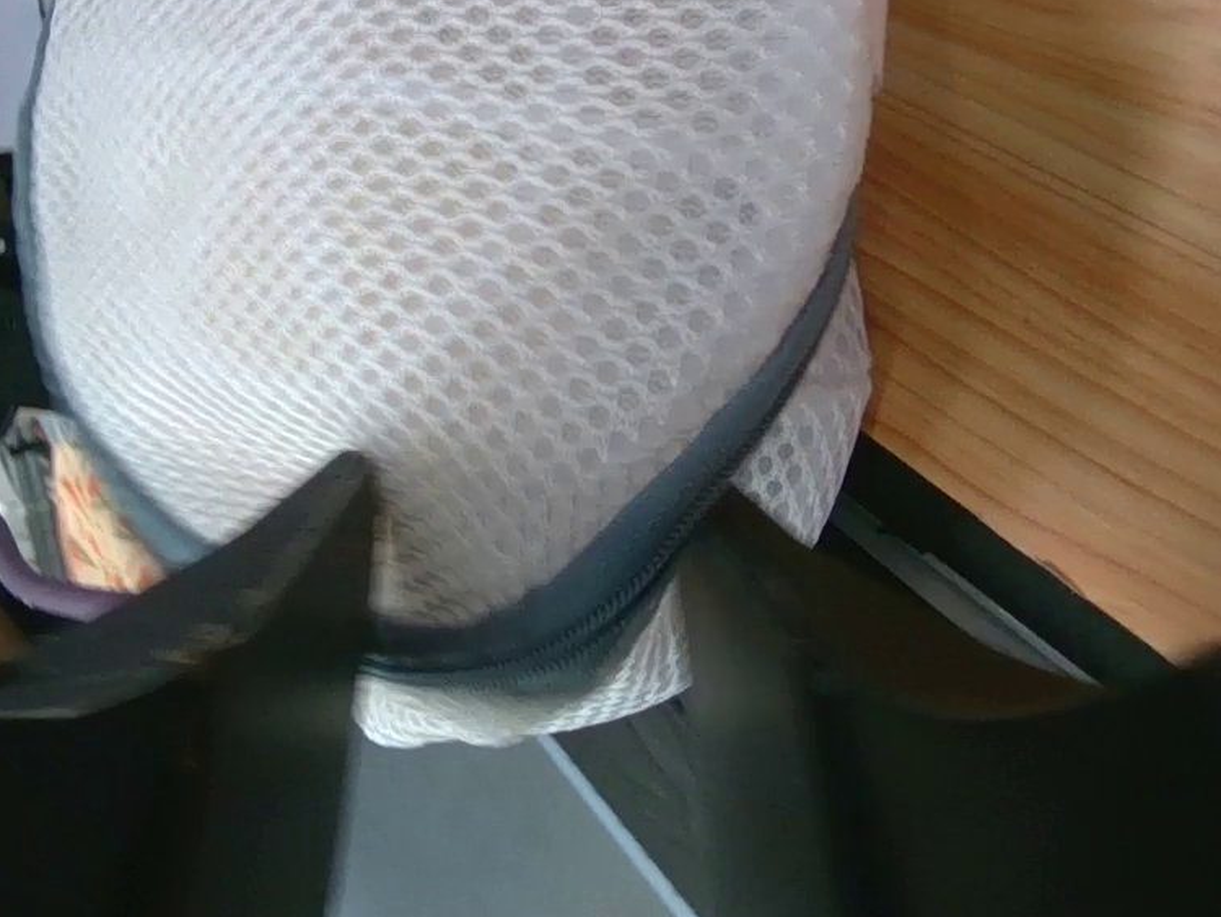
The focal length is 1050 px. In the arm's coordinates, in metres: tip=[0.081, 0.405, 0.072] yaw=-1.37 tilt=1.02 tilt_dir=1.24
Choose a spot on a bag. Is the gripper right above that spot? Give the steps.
Bag: at (438, 152)
Spot straight below the gripper: (815, 378)
Gap right in the picture: about -0.010 m
Gap up in the picture: about 0.047 m
Picture right, in the arm's axes = (cos(yaw), sin(yaw)) = (cos(-1.37), sin(-1.37)) = (0.199, -0.980)
Picture up, in the arm's axes = (-sin(yaw), cos(yaw)) = (0.980, 0.199)
Move = gap right * picture right + gap up * picture up = -0.010 * (0.199, -0.980) + 0.047 * (0.980, 0.199) = (0.044, 0.019) m
Goal = tip + move = (0.081, 0.405) + (0.044, 0.019) = (0.125, 0.424) m
Length of the move = sqrt(0.044^2 + 0.019^2) = 0.048 m
Lined up (within 0.02 m)? 0.048 >= 0.02, so no
